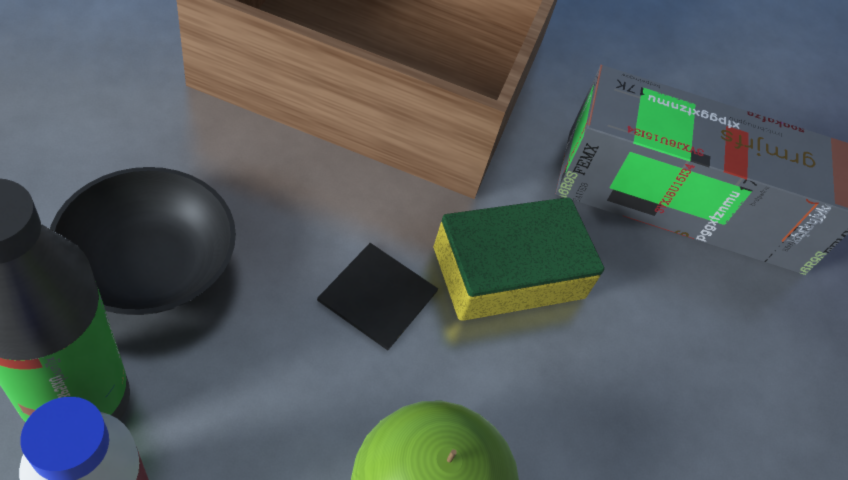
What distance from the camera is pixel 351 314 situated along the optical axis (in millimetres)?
473

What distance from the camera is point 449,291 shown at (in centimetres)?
49.4

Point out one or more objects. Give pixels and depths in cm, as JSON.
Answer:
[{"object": "bowl", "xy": [149, 237], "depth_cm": 48.0}, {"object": "sponge", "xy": [516, 257], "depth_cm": 47.7}]

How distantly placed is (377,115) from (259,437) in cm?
21.7

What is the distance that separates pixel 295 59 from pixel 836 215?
1.182 ft

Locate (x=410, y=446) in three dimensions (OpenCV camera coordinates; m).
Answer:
(-0.006, 0.094, 0.359)

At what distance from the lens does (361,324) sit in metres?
0.470

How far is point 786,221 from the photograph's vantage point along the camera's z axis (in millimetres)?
519

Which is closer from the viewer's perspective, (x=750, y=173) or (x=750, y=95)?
(x=750, y=173)

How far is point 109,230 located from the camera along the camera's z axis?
0.476 m

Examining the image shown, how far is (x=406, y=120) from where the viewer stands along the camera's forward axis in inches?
20.06

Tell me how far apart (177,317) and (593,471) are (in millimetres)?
254

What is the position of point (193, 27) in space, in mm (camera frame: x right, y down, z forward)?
(-150, -139, 513)

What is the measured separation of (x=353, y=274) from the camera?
489 millimetres

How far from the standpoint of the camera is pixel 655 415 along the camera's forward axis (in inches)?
18.57

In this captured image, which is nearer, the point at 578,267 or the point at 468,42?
the point at 578,267

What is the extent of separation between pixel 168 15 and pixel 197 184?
0.189 metres

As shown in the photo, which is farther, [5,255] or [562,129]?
[562,129]
